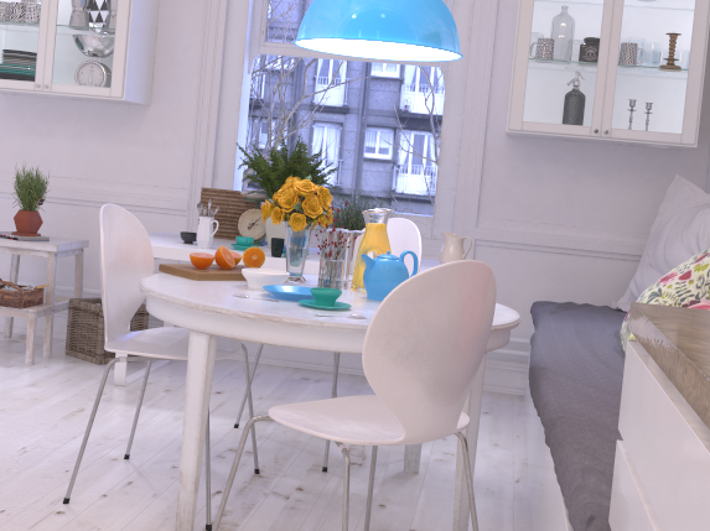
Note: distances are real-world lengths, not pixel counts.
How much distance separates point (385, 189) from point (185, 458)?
235 inches

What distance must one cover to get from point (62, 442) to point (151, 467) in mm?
386

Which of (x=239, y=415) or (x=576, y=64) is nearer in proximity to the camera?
(x=239, y=415)

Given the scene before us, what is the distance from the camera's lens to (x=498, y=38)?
5.28 metres

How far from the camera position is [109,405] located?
14.2ft

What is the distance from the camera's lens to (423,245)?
5403 millimetres

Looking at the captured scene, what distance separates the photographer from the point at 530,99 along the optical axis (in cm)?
489

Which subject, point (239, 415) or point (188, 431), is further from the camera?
point (239, 415)

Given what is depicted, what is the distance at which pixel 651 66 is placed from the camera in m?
4.81

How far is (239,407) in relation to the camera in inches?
177

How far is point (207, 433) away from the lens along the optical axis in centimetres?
304

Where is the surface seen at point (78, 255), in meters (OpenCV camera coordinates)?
(-1.37, -0.05, 5.41)

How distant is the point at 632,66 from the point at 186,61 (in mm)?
2181

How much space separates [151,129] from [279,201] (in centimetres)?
225

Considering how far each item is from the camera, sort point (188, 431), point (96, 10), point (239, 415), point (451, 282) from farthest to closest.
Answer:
1. point (96, 10)
2. point (239, 415)
3. point (188, 431)
4. point (451, 282)

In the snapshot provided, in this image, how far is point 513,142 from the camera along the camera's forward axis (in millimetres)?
5308

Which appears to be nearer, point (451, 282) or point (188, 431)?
point (451, 282)

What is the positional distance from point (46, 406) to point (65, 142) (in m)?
1.87

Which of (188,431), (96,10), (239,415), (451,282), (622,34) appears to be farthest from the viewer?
(96,10)

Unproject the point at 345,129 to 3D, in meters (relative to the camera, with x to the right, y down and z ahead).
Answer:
(-0.08, -1.09, 8.77)

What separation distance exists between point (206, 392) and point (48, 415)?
1.40m

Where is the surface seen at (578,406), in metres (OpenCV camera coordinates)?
(0.55, 0.35, 2.75)

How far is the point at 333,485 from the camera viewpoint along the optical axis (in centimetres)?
355
